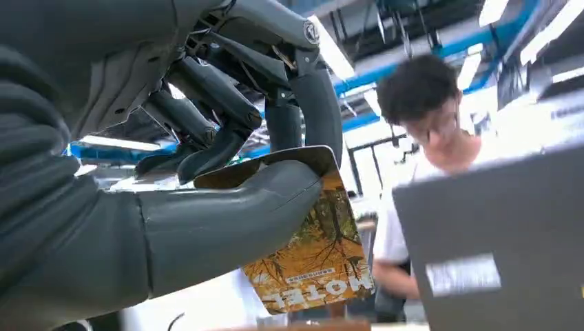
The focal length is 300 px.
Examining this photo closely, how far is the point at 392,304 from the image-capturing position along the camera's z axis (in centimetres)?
82.0

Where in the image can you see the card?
[314,255]

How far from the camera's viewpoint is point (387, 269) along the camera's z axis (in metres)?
0.85
